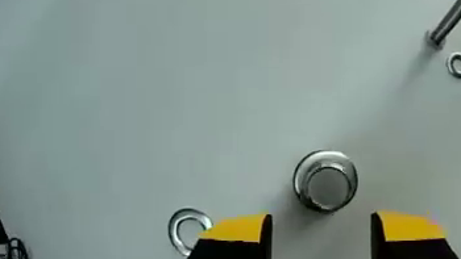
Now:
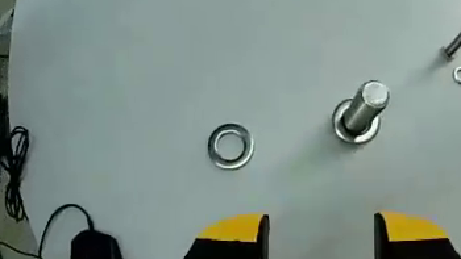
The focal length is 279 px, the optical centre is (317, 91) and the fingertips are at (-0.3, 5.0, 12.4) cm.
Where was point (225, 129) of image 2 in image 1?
[183, 215]
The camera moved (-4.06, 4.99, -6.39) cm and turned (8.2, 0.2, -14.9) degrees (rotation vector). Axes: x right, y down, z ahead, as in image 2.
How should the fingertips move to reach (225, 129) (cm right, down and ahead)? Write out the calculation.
Same point in image 1: (183, 215)
Lens distortion: too large to triangulate
Estimated depth ≈ 21.1 cm
Right of the camera ≈ -7.2 cm
Down from the camera ≈ 3.0 cm
Offset = (right, down, depth) − fingertips = (-7.2, 3.0, 21.1) − (-0.3, 5.0, 12.4) = (-6.9, -2.0, 8.7) cm
If I closed now, would that point be between the fingertips? no
